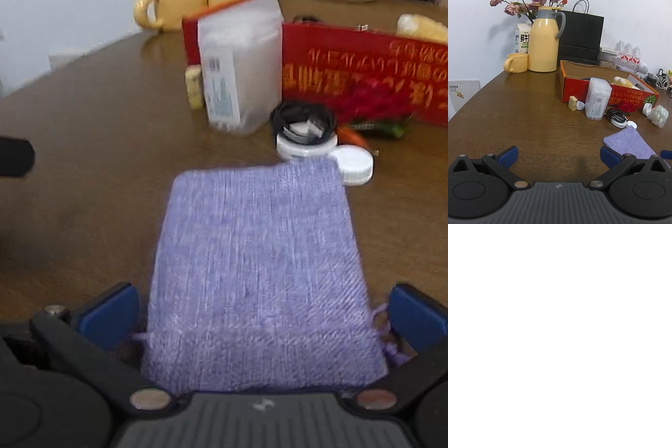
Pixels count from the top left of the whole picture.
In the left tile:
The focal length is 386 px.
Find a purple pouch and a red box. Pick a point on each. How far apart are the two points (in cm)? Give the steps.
Purple pouch: at (260, 268), depth ≈ 17.3 cm
Red box: at (420, 76), depth ≈ 26.7 cm
Gap across the image ≈ 17.2 cm
Depth gap = 26.7 − 17.3 = 9.4 cm
Total distance = √(gap across the image² + depth gap²) = √(17.2² + 9.4²) = 19.6 cm
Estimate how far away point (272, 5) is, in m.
0.465
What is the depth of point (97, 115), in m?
0.332
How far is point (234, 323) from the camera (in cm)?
14.6
